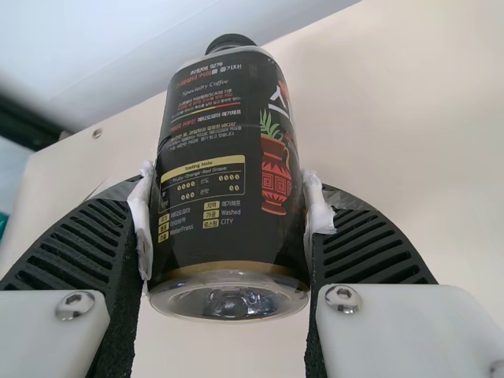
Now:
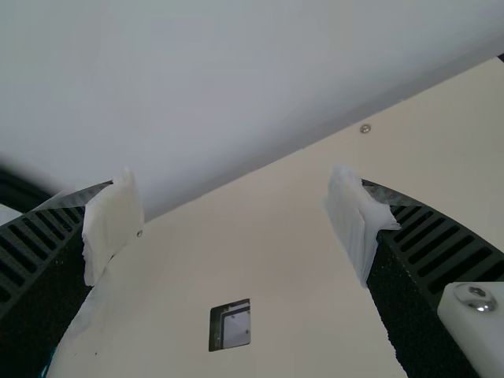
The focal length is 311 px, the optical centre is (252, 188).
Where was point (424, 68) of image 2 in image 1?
out of view
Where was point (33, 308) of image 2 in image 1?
on the gripper
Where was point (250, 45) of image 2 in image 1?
out of view
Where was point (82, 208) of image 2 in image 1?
on the gripper
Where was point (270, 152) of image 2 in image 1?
[307, 11]
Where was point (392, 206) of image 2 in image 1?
on the gripper
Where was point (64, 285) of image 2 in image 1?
on the gripper
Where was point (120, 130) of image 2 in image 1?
out of view
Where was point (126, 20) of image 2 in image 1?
out of view
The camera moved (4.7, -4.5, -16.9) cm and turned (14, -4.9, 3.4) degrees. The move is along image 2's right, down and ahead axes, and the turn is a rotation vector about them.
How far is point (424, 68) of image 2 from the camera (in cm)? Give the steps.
In image 1: out of view, so can't triangulate
Estimated depth ≈ 40.9 cm
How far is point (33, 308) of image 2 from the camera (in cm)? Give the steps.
In image 1: it moves with the camera, so can't triangulate
Estimated depth ≈ 6.6 cm
